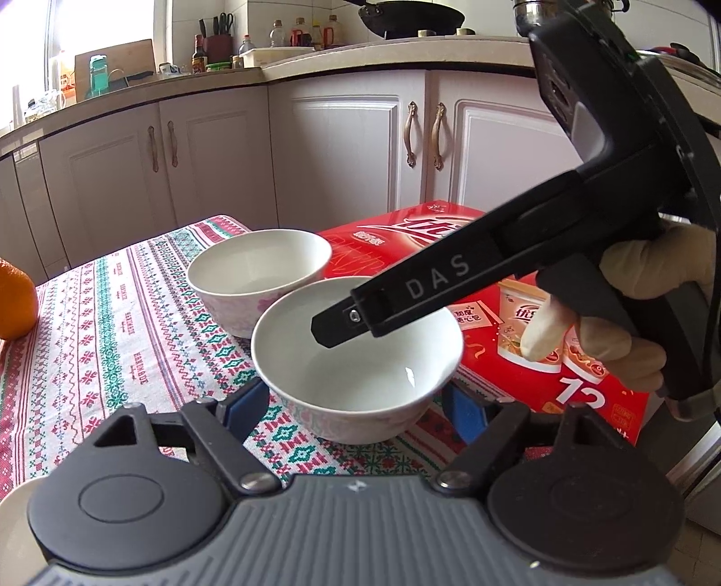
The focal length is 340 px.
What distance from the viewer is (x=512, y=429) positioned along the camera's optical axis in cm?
7.9

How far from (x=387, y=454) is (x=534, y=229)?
0.136 metres

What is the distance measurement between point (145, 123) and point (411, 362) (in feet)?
3.264

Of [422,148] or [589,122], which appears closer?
[589,122]

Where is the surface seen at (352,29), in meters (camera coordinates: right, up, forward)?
(-0.020, 1.181, 1.101)

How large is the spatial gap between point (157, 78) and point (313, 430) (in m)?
1.475

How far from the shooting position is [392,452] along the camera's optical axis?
16.7 cm

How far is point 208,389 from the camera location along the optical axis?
204mm

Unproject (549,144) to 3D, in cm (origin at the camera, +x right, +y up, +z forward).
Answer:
(33.0, 27.3, 46.2)

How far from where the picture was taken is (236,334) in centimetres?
23.0

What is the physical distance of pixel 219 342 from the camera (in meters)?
0.244

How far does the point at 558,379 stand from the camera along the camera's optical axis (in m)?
0.227

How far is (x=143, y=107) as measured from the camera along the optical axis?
689mm

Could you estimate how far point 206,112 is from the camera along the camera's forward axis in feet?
2.734

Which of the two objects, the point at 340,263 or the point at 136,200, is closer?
the point at 340,263

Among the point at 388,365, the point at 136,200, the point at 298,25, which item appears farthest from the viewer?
the point at 298,25

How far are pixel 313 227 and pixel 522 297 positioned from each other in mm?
840
